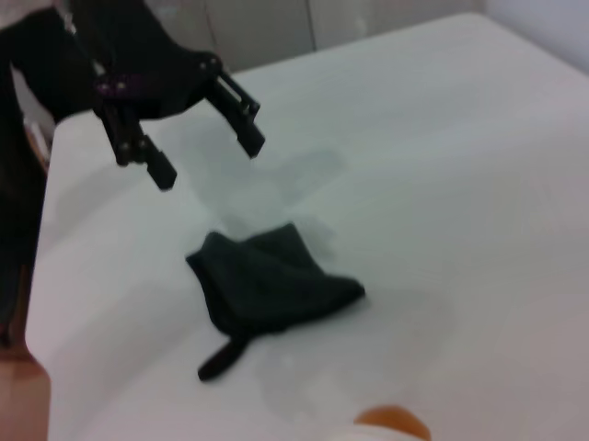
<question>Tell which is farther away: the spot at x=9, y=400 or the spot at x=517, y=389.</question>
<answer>the spot at x=9, y=400</answer>
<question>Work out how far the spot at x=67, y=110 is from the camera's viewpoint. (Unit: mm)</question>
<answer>approx. 1376 millimetres</answer>
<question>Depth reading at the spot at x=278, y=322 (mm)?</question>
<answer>approx. 406 millimetres</answer>
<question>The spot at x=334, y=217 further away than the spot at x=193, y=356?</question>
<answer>yes</answer>
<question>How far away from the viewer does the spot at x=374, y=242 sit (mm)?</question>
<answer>approx. 462 millimetres</answer>
